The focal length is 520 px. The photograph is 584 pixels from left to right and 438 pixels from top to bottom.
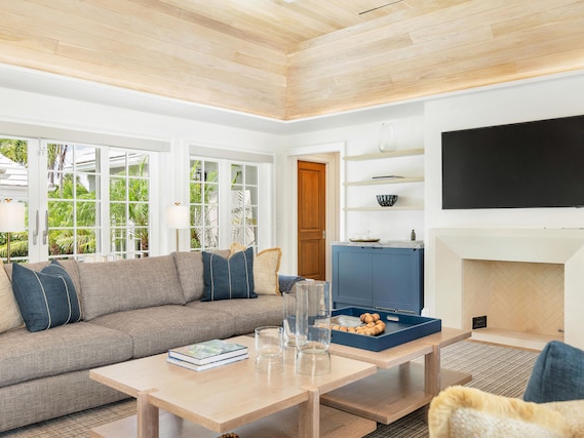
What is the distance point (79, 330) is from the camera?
3119 mm

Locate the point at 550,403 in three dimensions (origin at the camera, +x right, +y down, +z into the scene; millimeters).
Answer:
(452, 323, 901)

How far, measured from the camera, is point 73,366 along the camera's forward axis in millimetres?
2909

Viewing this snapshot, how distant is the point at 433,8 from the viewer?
4.52m

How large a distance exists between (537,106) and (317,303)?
3175mm

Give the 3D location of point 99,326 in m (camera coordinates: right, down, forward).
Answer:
(-1.21, 0.67, 3.26)

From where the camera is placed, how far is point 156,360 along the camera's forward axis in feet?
8.30

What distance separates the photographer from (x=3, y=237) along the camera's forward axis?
4652mm

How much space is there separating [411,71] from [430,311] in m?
2.32

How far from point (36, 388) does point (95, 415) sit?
38 cm

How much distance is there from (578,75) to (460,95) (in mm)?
990

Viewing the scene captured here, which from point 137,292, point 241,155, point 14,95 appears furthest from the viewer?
point 241,155

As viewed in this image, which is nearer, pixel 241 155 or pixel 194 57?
pixel 194 57

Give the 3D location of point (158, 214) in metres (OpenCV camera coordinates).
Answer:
(-1.47, -0.05, 5.75)

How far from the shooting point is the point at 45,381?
280 centimetres

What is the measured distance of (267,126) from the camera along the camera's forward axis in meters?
6.33

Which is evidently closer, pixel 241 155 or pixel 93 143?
pixel 93 143

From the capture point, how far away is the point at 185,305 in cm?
408

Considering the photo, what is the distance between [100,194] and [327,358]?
3718 mm

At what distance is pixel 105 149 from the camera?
532 centimetres

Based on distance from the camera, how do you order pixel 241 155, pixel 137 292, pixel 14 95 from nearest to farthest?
pixel 137 292
pixel 14 95
pixel 241 155

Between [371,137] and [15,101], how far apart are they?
3708 millimetres

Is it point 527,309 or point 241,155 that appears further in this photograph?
point 241,155
